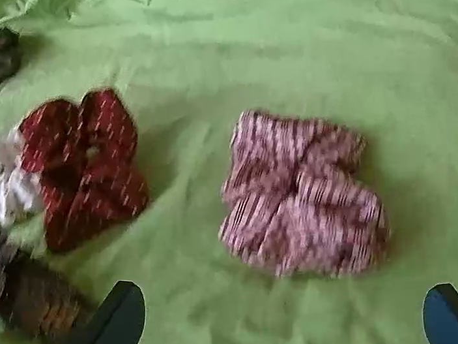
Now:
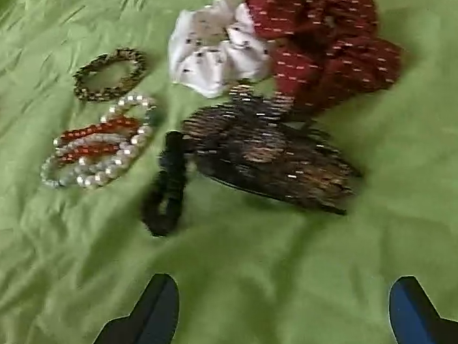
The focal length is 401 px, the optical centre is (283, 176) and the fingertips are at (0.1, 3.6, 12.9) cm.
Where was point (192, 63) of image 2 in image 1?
out of view
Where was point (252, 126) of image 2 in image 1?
out of view
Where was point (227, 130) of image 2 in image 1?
out of view
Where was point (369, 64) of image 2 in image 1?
[113, 194]
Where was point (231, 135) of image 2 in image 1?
out of view
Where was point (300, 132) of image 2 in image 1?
[44, 269]
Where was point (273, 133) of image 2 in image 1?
[3, 277]
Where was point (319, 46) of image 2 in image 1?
[78, 176]
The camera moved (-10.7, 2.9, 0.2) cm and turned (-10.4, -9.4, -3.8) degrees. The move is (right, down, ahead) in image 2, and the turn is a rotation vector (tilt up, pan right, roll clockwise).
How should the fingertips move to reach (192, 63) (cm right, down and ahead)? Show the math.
In image 1: out of view, so can't triangulate
Depth: about 25.8 cm
Right of the camera: about -6.1 cm
Down from the camera: about -7.6 cm
Offset = (right, down, depth) - fingertips = (-6.1, -7.6, 25.8) - (0.1, 3.6, 12.9) = (-6.2, -11.2, 12.9) cm
Would the fingertips close on that exact spot? no
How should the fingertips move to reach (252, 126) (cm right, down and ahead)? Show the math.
In image 1: out of view, so can't triangulate
Depth: about 18.3 cm
Right of the camera = (x - centre x) * depth / focal length = (252 - 283) * 18.3 / 401 = -1.4 cm
Down from the camera = (y - centre y) * depth / focal length = (126 - 176) * 18.3 / 401 = -2.3 cm
Offset = (right, down, depth) - fingertips = (-1.4, -2.3, 18.3) - (0.1, 3.6, 12.9) = (-1.5, -5.9, 5.4) cm
Would the fingertips close on that exact spot? no
